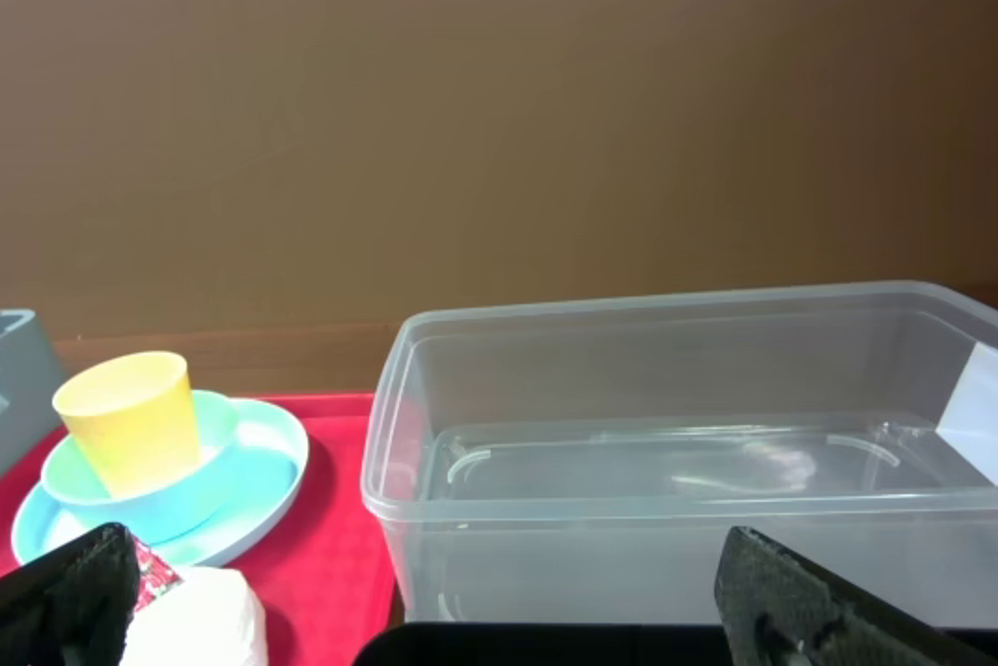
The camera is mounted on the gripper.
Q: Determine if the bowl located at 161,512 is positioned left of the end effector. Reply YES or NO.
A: YES
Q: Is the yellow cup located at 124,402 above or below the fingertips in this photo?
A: above
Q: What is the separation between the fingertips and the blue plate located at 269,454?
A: around 13.5in
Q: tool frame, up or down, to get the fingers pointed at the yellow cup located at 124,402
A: down
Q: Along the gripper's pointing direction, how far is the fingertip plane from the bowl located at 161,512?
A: around 7.6in
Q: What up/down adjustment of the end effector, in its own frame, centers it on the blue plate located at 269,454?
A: down 7.0in
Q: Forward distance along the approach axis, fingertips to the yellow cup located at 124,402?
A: around 9.0in
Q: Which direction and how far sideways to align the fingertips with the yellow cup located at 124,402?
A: left 7.0in
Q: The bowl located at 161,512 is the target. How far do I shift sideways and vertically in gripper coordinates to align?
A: left 5.9in, then down 6.4in
